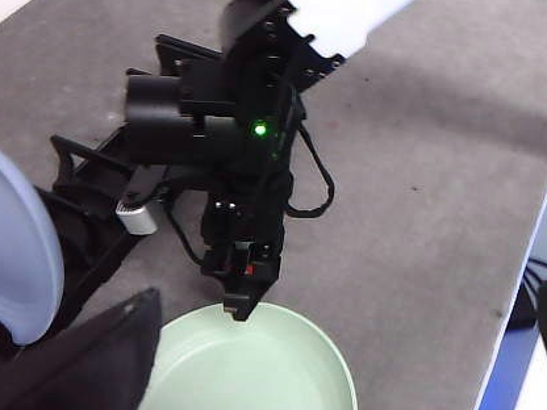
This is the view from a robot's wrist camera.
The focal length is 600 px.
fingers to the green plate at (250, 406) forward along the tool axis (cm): 28
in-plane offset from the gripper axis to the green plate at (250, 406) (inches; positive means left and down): (3, 11)
